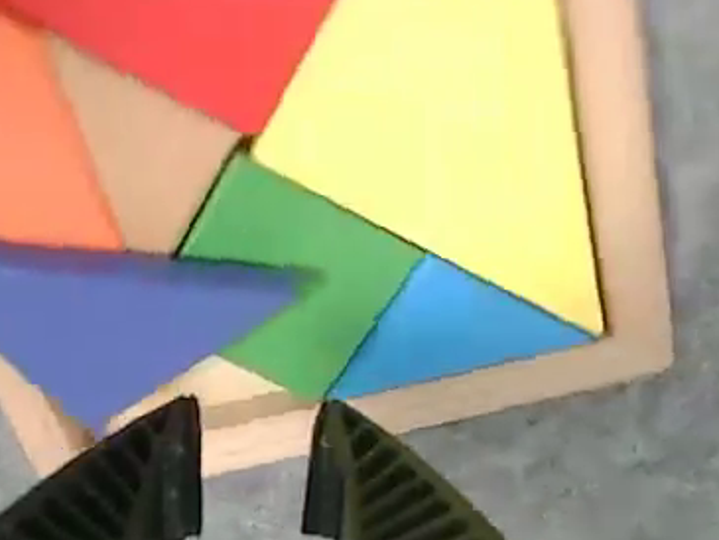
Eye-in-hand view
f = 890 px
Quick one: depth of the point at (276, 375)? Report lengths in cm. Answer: 16 cm
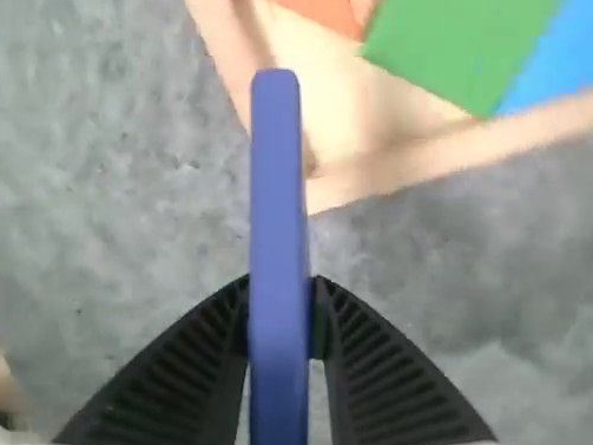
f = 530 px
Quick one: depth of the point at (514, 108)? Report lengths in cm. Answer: 13 cm
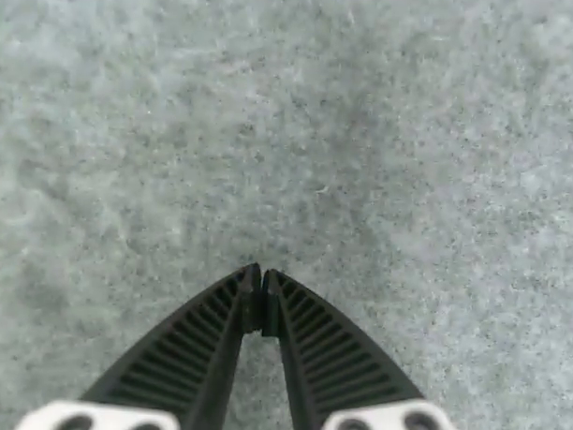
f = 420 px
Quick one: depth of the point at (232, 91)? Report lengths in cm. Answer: 15 cm
